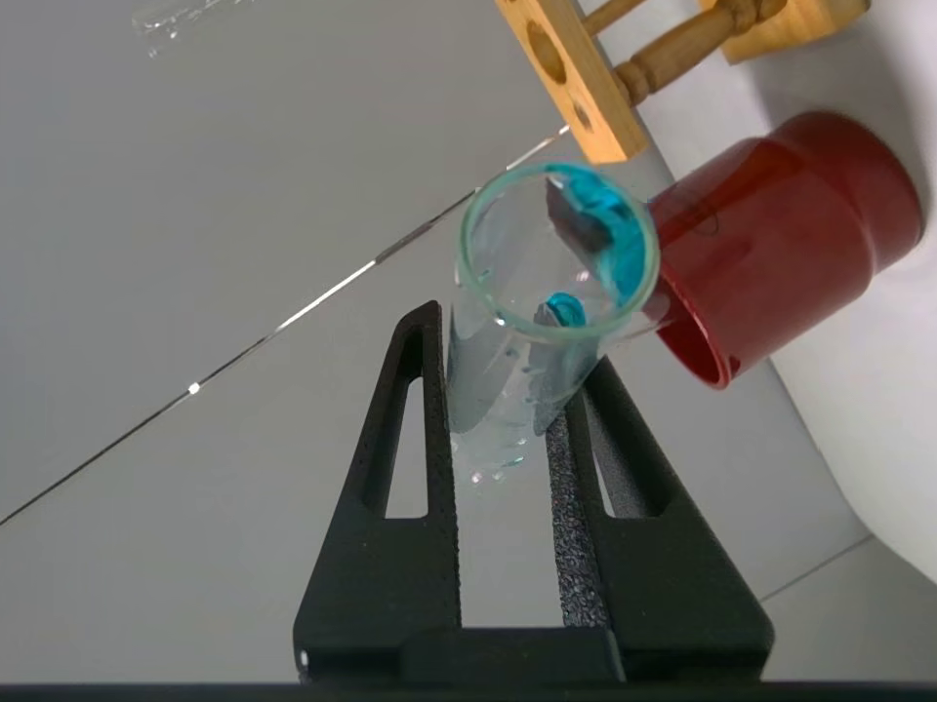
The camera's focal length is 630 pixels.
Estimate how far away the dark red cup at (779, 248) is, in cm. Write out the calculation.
True size ~ 7.4 cm
Endpoints: (717, 157), (826, 317)
Size in pixels = sqrt((826 - 717)**2 + (317 - 157)**2) = 194 px
Depth = focal length * true size / size in pixels = 630 * 7.4 / 194 = 24.0 cm
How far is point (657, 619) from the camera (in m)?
0.068
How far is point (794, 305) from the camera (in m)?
0.229
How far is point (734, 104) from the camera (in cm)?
29.9
